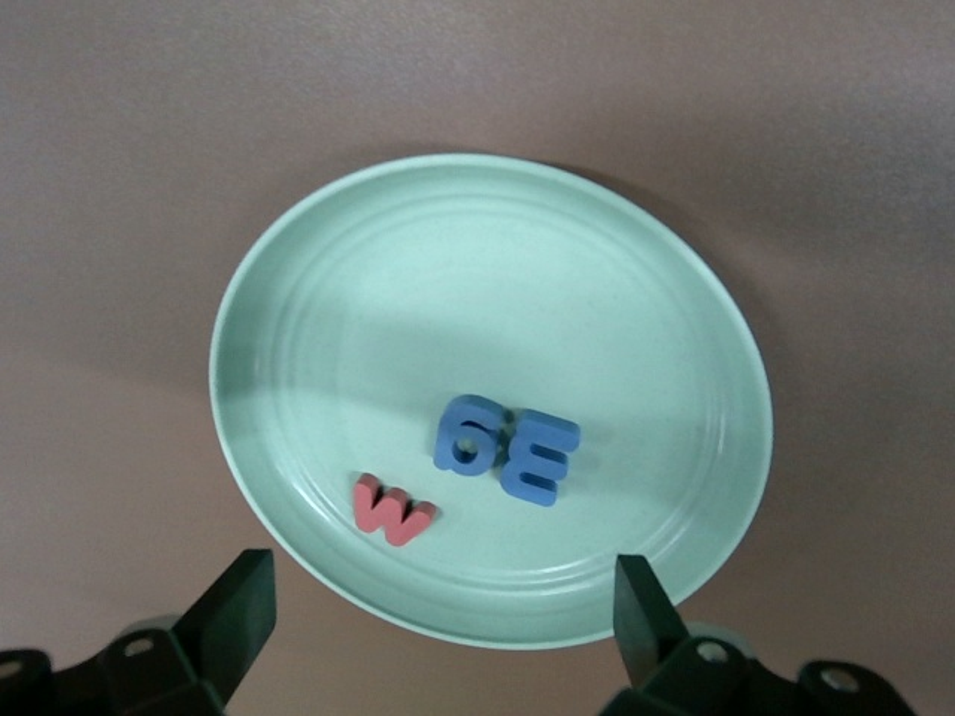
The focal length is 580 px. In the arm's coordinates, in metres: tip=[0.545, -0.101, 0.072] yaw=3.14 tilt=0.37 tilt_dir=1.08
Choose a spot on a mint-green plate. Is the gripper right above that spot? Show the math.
Mint-green plate: at (429, 279)
Going straight down, the gripper lands at: (484, 457)
Gap right in the picture ≈ -0.020 m
Gap up in the picture ≈ 0.068 m
Picture right, in the arm's axes = (cos(yaw), sin(yaw)) = (cos(3.14), sin(3.14)) = (-1.000, 0.002)
Picture up, in the arm's axes = (-sin(yaw), cos(yaw)) = (-0.002, -1.000)
Move = gap right * picture right + gap up * picture up = -0.020 * (-1.000, 0.002) + 0.068 * (-0.002, -1.000) = (0.020, -0.068) m
Target = tip + move = (0.545, -0.101) + (0.020, -0.068) = (0.565, -0.169) m
Distance to move = sqrt(0.020^2 + (-0.068)^2) = 0.071 m
Lined up (within 0.02 m)? 0.071 >= 0.02, so no
